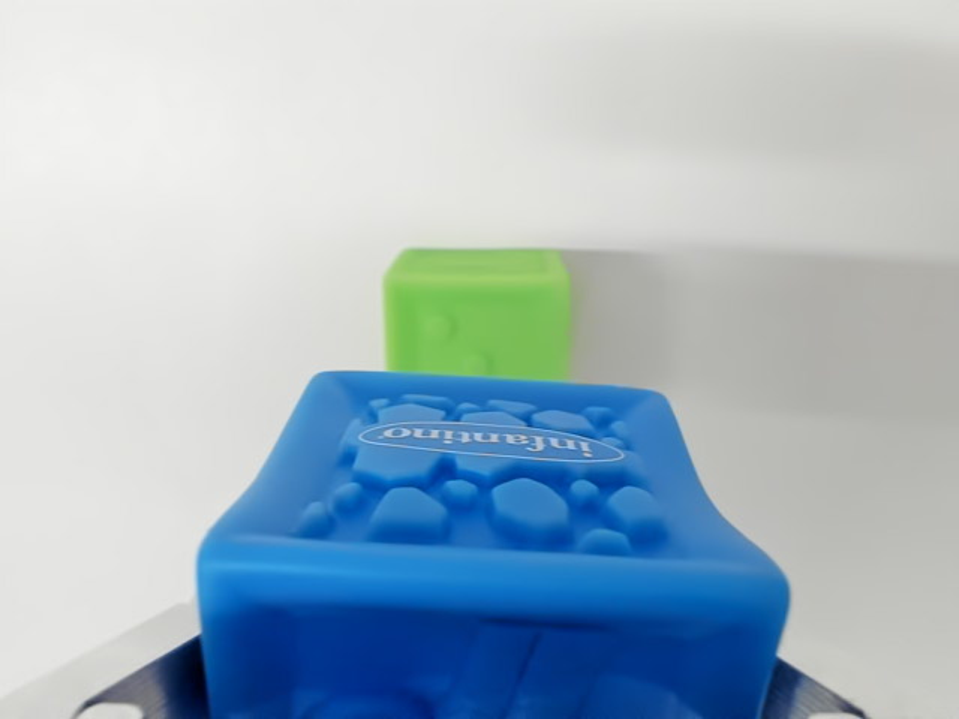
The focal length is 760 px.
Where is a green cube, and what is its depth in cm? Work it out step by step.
Location: (468, 310)
Edges: (385, 315), (568, 315)
Span in the image = 568 - 385 = 183 px
True span ≈ 5.2 cm
Distance from the camera = focal length × true span / span in the image = 760 × 5.2 / 183 = 21.6 cm
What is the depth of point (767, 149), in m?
0.252
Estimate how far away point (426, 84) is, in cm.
24.6
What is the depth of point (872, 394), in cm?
27.5
